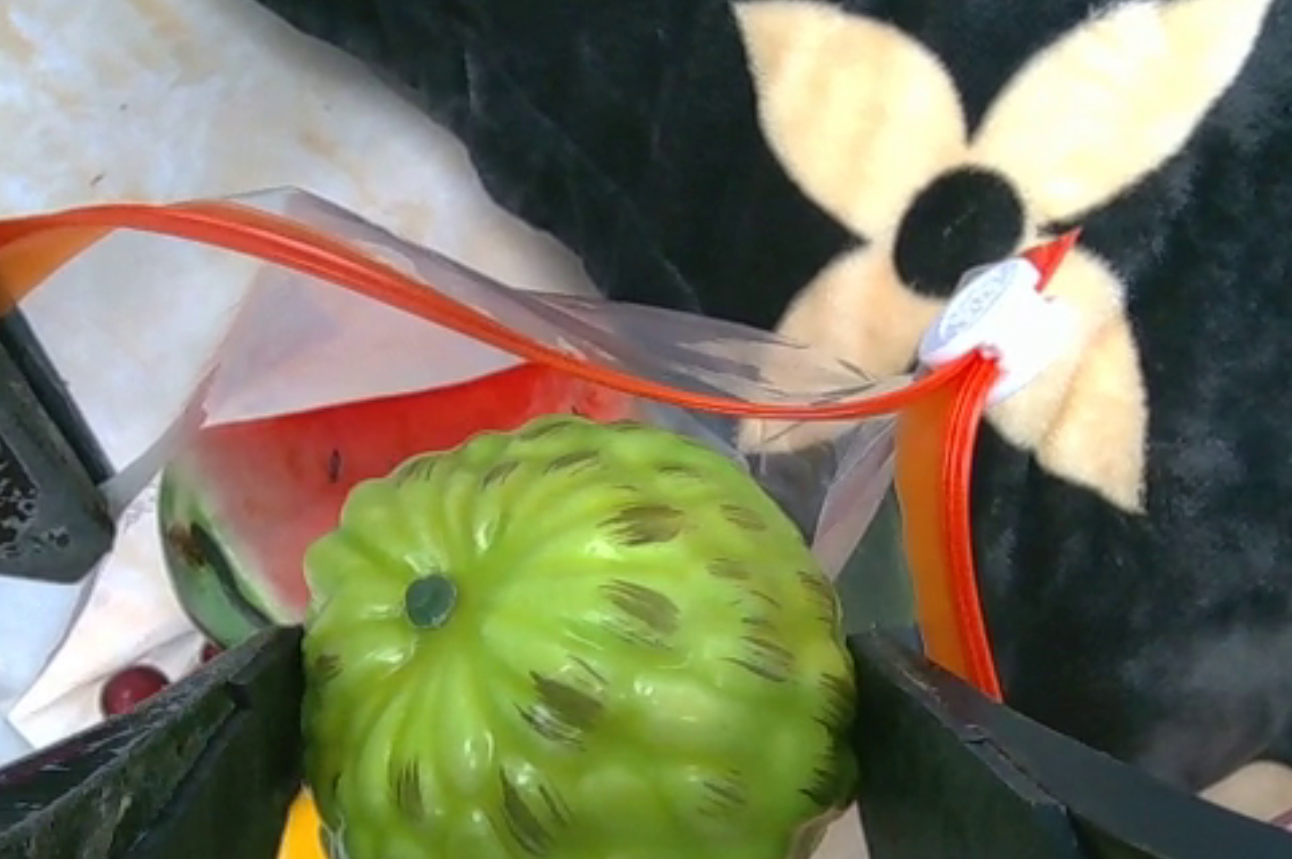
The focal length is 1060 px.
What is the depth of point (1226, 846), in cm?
7.6
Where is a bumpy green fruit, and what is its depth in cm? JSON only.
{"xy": [581, 712], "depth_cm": 11.3}
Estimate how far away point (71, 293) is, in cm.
37.7
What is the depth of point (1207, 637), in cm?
26.2
